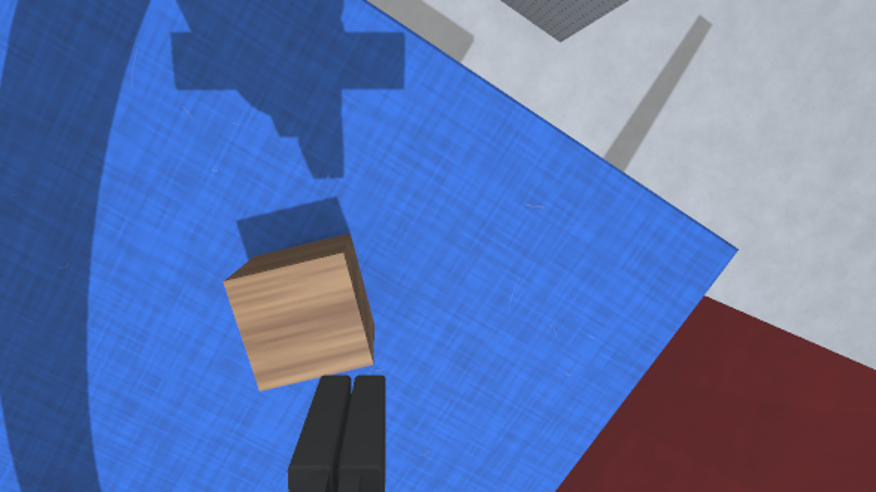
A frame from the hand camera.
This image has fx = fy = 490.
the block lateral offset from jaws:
left 0.032 metres
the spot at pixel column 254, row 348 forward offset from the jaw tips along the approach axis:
0.109 metres
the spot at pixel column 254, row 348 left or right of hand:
left
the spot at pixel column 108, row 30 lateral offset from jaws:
left 0.137 metres
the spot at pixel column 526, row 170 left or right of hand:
right
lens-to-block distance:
0.231 metres
